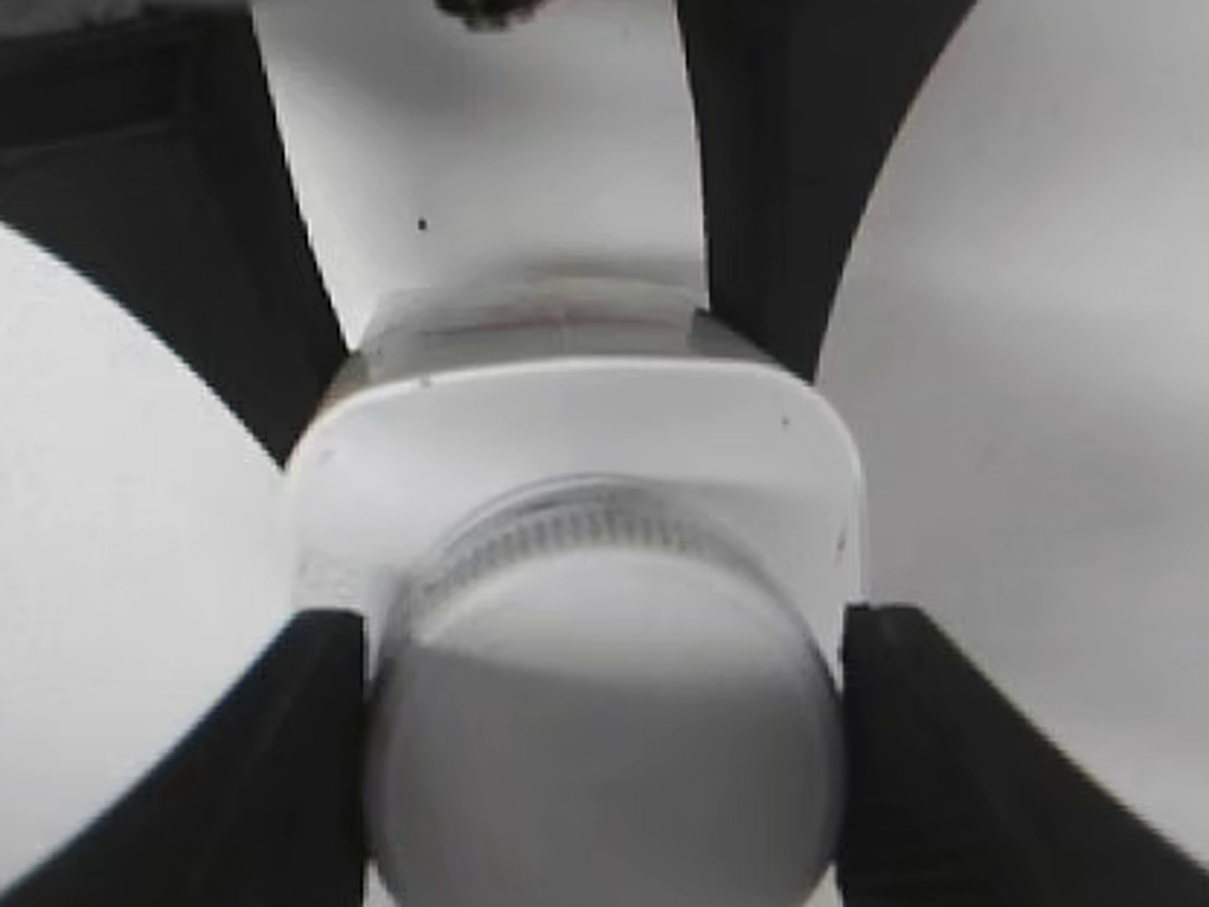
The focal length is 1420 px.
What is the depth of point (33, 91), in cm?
12.6
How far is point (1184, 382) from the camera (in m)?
0.243
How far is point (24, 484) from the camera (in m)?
0.233
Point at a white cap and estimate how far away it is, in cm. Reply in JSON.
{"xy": [605, 789], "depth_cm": 10.8}
